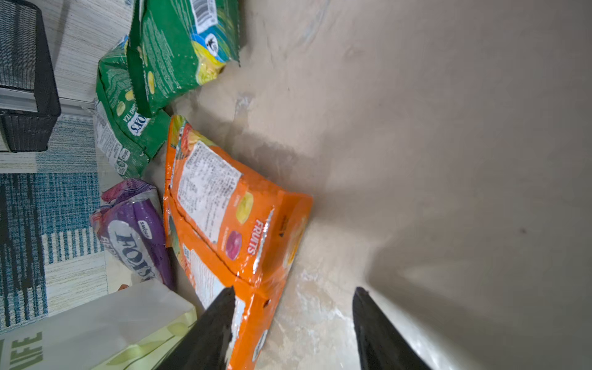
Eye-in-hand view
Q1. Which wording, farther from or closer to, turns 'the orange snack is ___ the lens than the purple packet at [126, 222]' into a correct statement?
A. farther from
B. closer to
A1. B

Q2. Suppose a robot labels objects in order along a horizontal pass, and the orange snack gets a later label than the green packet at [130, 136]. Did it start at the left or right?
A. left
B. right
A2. A

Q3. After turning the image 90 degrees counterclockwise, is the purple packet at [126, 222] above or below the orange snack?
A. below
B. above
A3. A

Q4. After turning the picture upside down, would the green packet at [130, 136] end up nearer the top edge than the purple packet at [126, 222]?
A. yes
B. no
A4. B

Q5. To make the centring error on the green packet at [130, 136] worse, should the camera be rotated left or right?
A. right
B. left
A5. A

